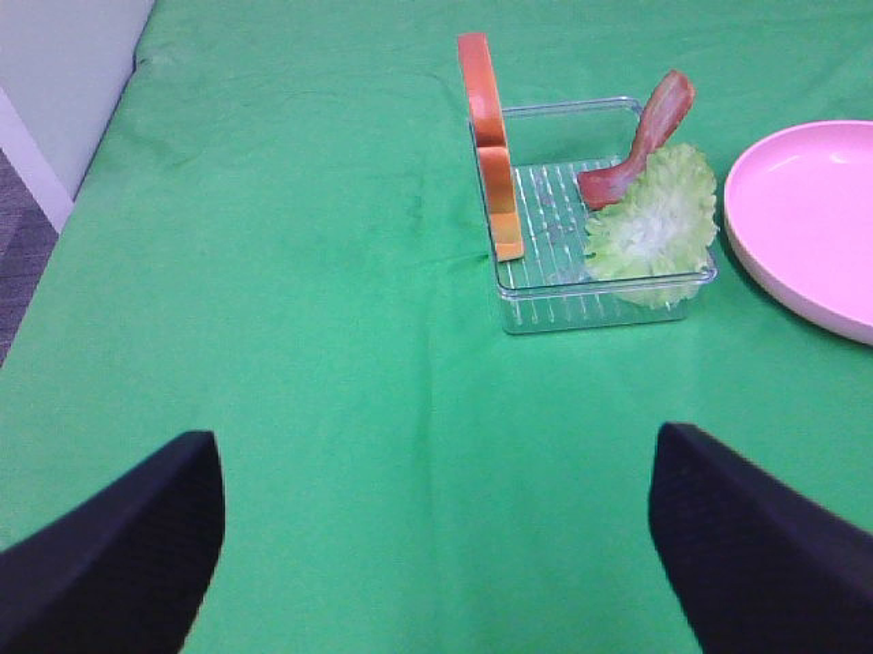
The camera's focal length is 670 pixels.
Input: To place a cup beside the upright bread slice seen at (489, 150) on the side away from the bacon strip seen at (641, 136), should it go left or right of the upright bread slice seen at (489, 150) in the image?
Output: Left
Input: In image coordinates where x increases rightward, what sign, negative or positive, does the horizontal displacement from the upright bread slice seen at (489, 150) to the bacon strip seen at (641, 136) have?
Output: Positive
